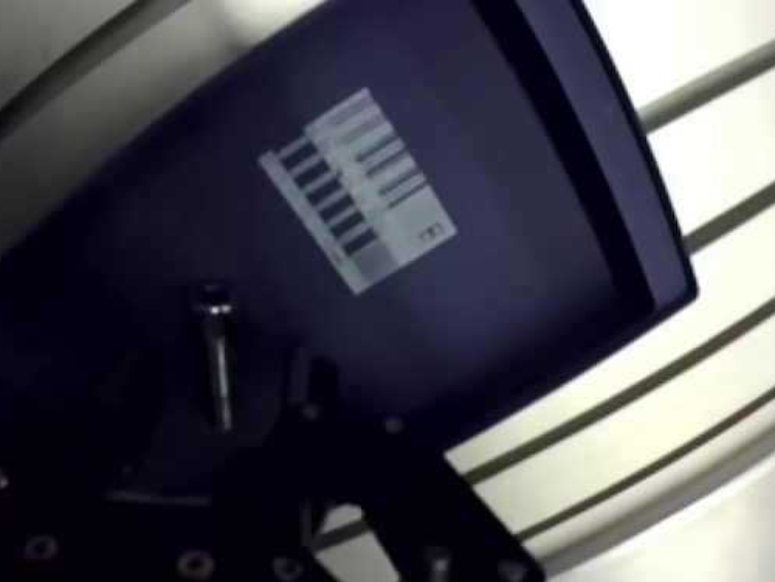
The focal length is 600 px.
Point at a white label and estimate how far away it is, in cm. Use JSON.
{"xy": [349, 179], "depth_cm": 16.3}
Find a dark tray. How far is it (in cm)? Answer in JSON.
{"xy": [501, 266], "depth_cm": 17.6}
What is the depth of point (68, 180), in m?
0.165
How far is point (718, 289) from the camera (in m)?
0.191
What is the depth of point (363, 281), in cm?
17.7
